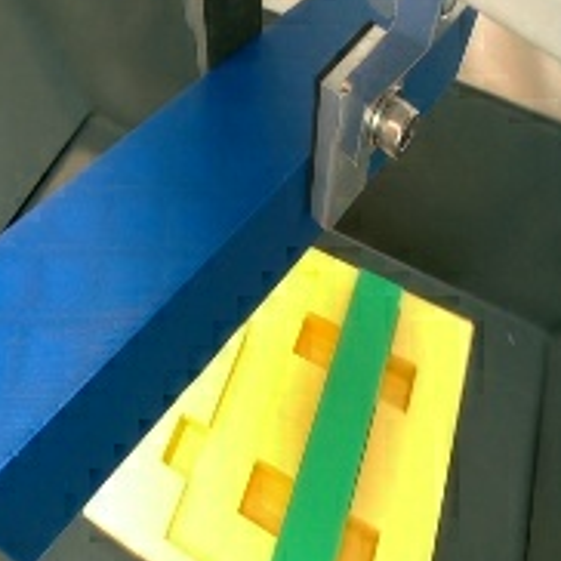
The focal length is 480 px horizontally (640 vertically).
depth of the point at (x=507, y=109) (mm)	375
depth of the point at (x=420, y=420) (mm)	374
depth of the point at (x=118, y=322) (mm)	96
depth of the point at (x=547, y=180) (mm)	390
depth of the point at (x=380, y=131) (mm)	109
